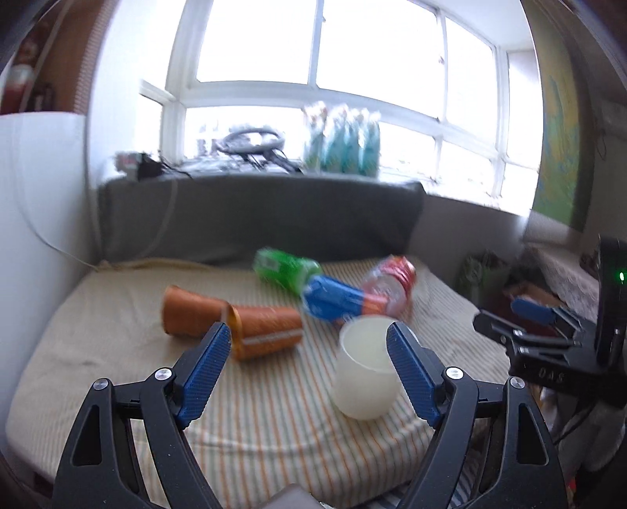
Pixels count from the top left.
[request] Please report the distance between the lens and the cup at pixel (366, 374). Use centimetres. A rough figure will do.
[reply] 18 cm.
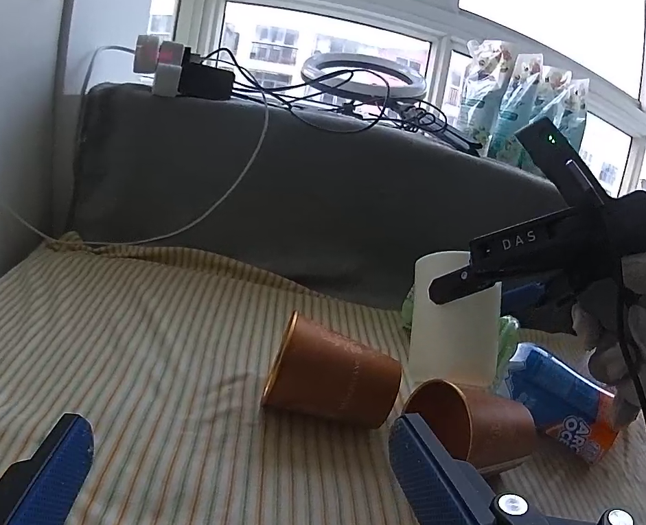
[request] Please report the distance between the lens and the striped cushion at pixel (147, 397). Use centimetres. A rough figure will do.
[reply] 26 cm.
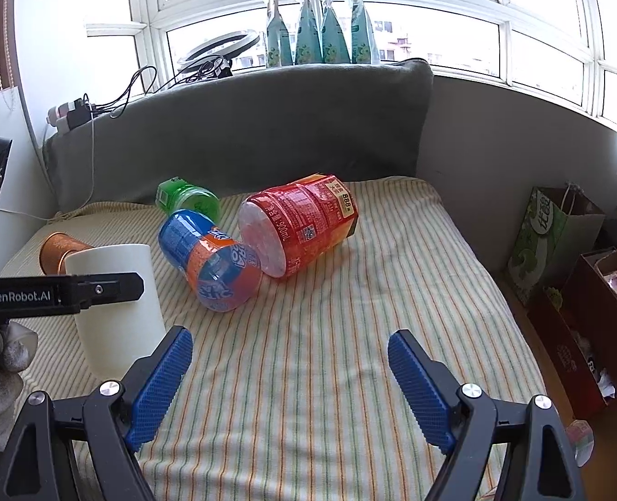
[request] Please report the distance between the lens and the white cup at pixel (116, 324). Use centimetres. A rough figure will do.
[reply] 15 cm.
